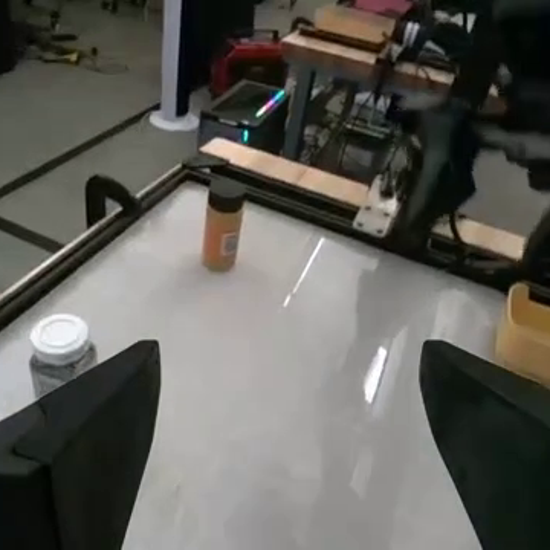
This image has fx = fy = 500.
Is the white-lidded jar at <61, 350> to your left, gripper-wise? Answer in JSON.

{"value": true}

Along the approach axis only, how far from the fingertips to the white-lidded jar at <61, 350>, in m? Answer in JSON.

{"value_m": 0.242}

